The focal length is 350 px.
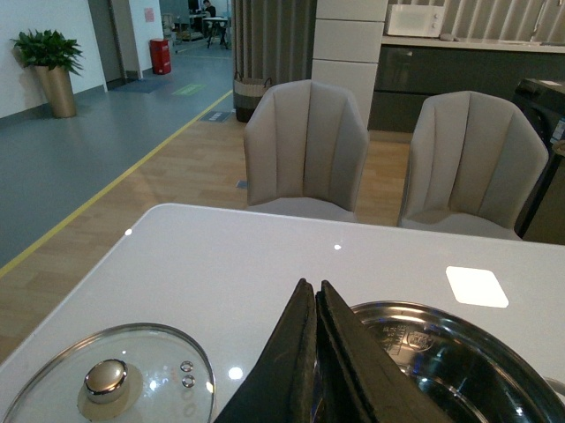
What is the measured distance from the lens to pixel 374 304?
390mm

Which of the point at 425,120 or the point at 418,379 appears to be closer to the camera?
the point at 418,379

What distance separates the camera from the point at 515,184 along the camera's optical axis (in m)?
1.30

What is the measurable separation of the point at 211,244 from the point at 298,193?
0.85m

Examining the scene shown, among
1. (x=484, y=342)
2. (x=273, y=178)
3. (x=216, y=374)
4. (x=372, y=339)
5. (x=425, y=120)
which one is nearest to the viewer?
(x=372, y=339)

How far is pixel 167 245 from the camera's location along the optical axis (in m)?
0.72

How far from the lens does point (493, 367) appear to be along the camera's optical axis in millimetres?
355

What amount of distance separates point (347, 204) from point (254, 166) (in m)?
0.40

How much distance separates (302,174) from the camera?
1.51m

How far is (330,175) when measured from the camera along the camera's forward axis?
1450 mm

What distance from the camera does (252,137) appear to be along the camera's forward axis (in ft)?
4.41

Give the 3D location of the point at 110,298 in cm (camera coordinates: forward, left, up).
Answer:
(59.1, 28.8, -13.8)

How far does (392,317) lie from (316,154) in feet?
3.67

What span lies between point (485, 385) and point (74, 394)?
47.6 cm

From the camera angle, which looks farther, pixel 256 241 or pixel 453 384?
pixel 256 241

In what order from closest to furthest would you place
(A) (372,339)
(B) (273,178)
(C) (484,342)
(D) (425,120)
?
(A) (372,339), (C) (484,342), (D) (425,120), (B) (273,178)

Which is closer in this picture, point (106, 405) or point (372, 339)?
point (372, 339)

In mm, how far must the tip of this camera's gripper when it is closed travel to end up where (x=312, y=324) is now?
22

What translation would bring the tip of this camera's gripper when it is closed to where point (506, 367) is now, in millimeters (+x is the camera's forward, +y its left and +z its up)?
(245, -214, -128)

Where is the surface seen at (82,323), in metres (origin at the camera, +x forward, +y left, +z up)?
(0.540, 0.307, -0.166)

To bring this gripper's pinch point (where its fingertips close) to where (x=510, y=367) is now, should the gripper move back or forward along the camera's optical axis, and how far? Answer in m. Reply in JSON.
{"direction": "forward", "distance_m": 0.242}

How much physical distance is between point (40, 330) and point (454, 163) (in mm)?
1379

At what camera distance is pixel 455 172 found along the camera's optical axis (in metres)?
1.38

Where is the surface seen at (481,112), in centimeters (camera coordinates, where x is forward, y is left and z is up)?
(128.7, -73.6, 38.5)

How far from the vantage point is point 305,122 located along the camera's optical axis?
1.41 m

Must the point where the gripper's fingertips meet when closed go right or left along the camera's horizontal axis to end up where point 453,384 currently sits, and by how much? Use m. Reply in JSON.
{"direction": "right", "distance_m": 0.180}

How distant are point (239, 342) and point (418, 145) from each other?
104.3cm
